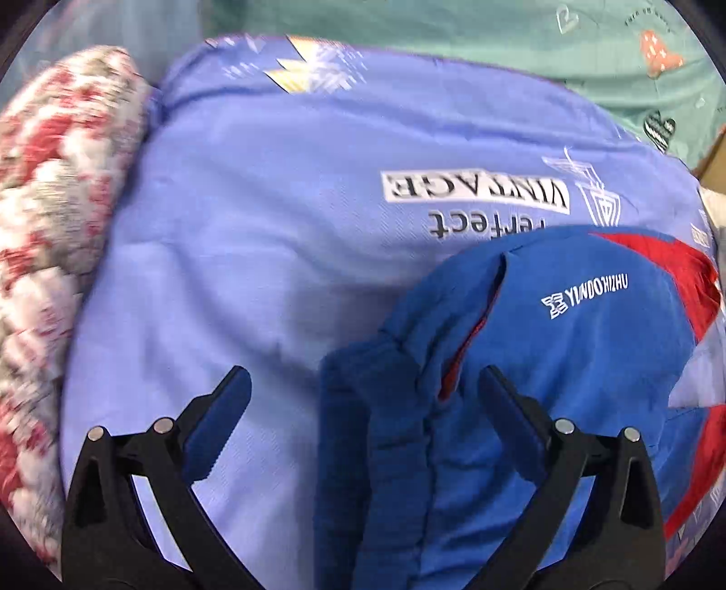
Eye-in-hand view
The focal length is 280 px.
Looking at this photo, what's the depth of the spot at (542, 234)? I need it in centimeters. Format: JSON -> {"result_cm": 17.1}
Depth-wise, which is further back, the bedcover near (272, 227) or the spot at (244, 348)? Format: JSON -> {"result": "bedcover near (272, 227)"}
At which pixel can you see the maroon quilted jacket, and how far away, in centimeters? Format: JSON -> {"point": null, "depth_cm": null}
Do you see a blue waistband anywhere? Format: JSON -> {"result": true}
